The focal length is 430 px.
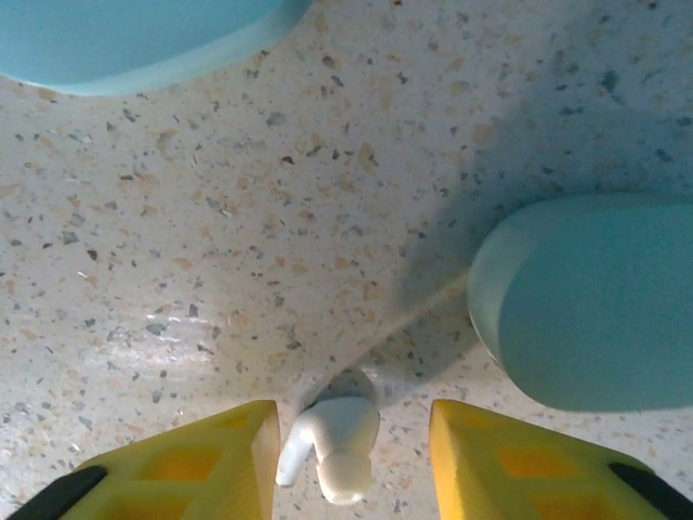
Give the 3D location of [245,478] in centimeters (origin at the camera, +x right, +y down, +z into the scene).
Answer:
(-1.6, 3.4, 6.7)

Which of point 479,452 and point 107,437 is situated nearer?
point 479,452

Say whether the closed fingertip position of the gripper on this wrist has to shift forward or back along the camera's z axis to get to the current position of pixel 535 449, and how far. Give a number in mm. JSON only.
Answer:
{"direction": "back", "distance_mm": 23}

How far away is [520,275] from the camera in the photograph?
0.235 ft

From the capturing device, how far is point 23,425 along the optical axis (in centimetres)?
10.3

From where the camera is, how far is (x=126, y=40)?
58 millimetres

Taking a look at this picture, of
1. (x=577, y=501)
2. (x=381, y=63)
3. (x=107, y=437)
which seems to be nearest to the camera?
(x=577, y=501)

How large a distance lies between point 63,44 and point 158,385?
74 millimetres

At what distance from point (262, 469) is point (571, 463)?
0.172ft

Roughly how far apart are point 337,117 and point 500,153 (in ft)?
0.114

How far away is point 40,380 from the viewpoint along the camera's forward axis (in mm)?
100

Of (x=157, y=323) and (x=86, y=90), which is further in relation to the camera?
(x=157, y=323)

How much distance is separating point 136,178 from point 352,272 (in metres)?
0.049

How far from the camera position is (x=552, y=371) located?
0.077 m

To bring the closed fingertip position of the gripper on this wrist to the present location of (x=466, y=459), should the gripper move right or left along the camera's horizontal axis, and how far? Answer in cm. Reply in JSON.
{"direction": "right", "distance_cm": 1.7}

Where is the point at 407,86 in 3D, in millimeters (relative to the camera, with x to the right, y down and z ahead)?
(12, -35, 83)

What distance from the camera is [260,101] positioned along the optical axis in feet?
0.272

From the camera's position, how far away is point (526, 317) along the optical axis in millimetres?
73

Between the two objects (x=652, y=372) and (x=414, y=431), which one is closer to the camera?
(x=652, y=372)

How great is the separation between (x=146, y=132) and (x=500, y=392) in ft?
0.330

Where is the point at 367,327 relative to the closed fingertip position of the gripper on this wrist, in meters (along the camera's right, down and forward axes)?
(0.003, -0.020, 0.006)

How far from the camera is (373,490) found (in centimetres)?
11.4

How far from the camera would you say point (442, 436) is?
0.082 meters

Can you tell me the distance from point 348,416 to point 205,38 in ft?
0.266

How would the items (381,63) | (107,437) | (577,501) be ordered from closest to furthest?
(577,501) → (381,63) → (107,437)

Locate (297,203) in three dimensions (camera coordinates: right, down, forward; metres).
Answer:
(-0.011, -0.013, 0.090)

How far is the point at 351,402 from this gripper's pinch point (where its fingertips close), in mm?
10
